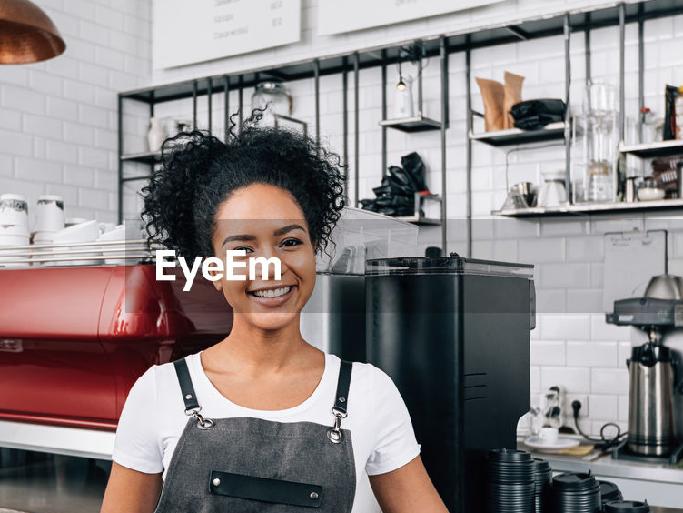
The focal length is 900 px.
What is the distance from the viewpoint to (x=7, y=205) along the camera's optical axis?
87.8 inches

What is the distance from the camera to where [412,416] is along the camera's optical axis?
1538mm

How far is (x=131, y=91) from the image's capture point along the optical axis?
497 centimetres

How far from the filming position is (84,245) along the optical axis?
2.04 meters

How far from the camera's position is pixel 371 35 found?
15.0 ft

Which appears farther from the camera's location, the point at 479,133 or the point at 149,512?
the point at 479,133

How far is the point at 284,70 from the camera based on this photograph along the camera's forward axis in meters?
4.65

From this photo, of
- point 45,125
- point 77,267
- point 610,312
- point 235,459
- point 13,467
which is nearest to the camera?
point 235,459

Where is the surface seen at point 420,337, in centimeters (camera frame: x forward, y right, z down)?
(154, 13, 14)

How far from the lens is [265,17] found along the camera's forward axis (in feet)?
15.8

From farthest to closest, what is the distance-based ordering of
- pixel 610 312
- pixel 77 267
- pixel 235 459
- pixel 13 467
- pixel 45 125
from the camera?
1. pixel 45 125
2. pixel 610 312
3. pixel 13 467
4. pixel 77 267
5. pixel 235 459

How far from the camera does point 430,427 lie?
1.52 m

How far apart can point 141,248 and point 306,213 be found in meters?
0.67

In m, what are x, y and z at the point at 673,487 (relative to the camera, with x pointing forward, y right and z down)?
(3.17, 1.15, 0.80)

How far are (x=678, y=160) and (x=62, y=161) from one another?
9.69 ft

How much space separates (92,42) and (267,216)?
3.89 metres

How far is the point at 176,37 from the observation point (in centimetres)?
509

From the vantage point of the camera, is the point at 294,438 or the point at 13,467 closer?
the point at 294,438

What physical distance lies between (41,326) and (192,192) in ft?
2.58

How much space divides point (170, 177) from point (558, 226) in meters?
2.82

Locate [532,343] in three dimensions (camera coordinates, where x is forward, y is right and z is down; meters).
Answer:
(4.10, 0.86, 0.39)

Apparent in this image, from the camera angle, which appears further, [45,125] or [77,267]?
[45,125]

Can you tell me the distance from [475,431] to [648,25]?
9.34ft
